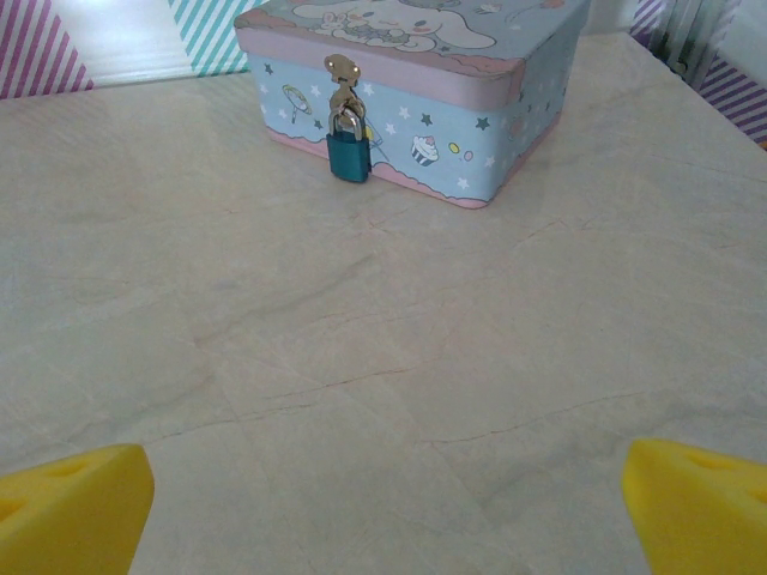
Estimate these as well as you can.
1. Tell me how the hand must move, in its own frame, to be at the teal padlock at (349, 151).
left: 19 mm, up: 24 mm, forward: 210 mm
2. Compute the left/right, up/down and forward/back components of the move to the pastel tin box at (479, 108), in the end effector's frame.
right: 44 mm, up: 52 mm, forward: 162 mm
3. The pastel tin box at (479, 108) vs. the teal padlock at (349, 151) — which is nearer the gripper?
pastel tin box
